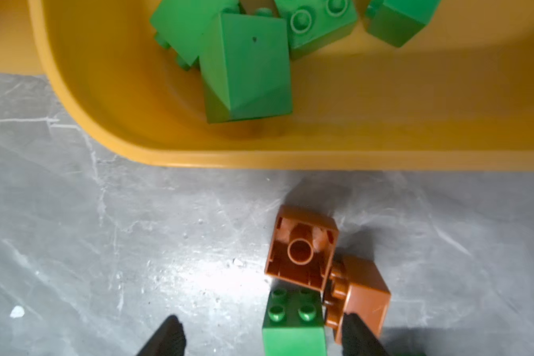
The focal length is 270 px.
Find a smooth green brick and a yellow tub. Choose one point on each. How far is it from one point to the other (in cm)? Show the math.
Smooth green brick: at (293, 323), depth ≈ 13.7 cm
Yellow tub: at (501, 90), depth ≈ 12.8 cm
Difference in the image plane ≈ 14.6 cm
Depth difference = 13.7 - 12.8 = 0.9 cm
Straight-line distance = √(difference in the image plane² + depth difference²) = √(14.6² + 0.9²) = 14.6 cm
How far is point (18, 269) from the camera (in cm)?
19.4
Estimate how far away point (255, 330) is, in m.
0.17
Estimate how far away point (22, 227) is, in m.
0.19
